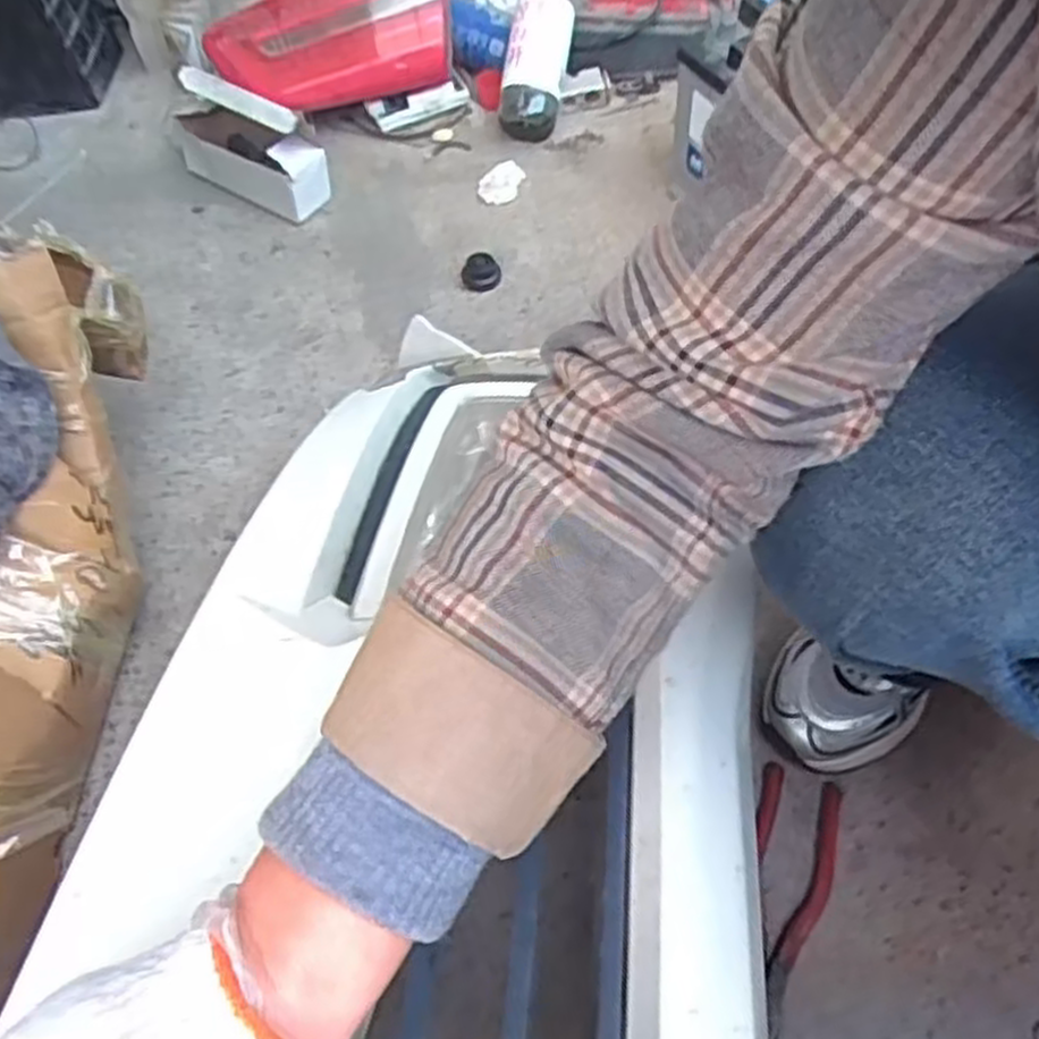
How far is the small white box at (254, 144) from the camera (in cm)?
92.4
